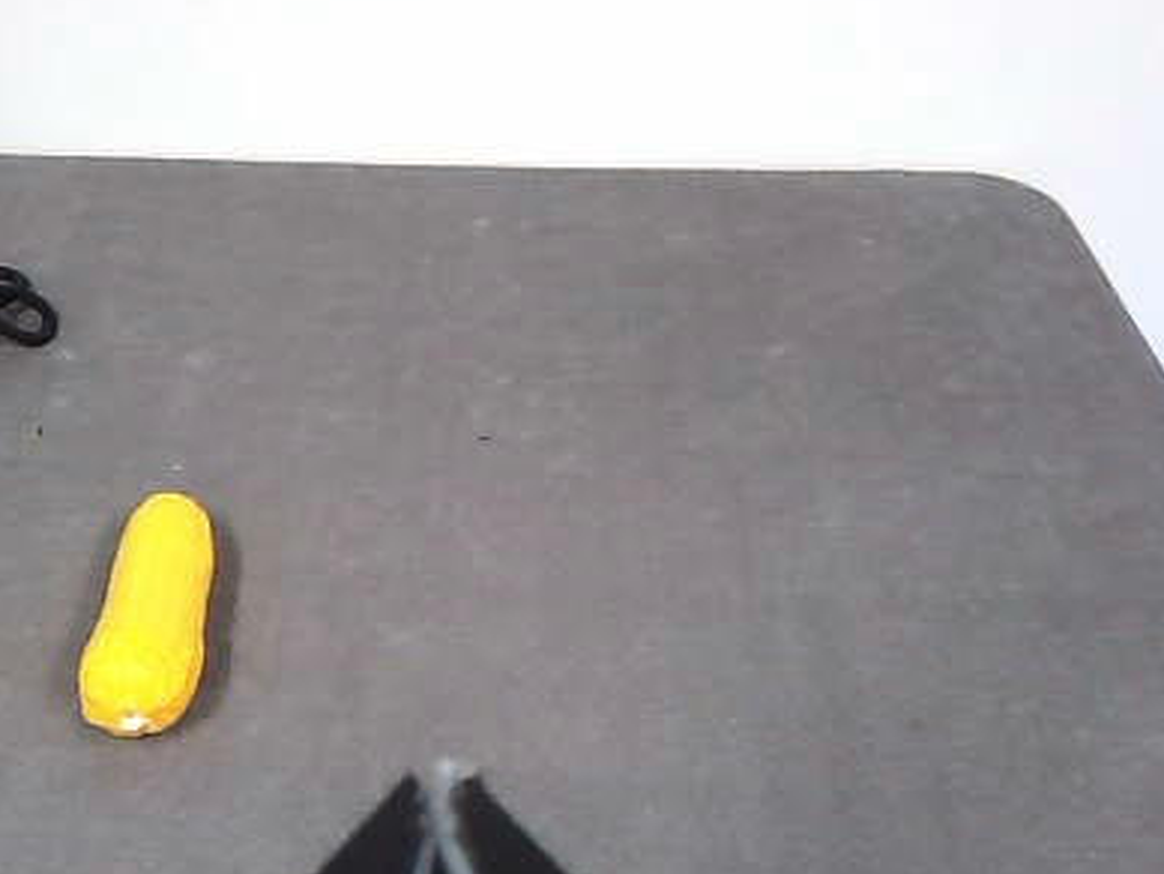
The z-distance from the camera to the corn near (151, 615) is 53 centimetres.
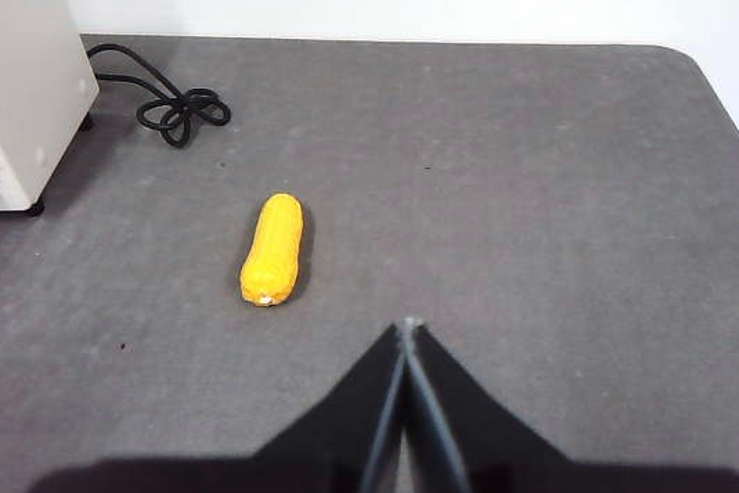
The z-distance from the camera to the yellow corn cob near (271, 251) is 53 centimetres.
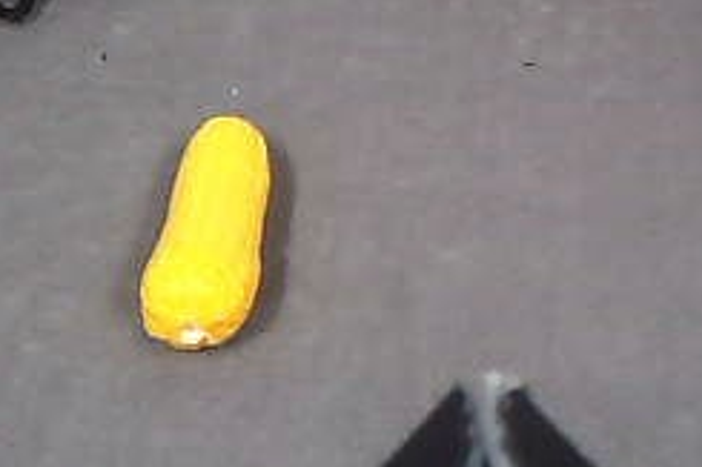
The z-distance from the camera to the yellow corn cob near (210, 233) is 53 centimetres.
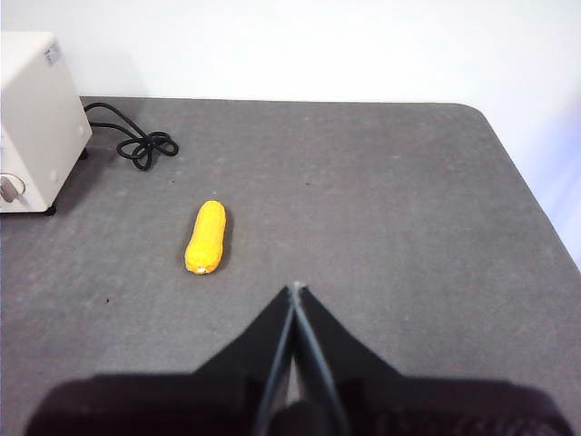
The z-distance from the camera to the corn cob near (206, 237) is 53 centimetres.
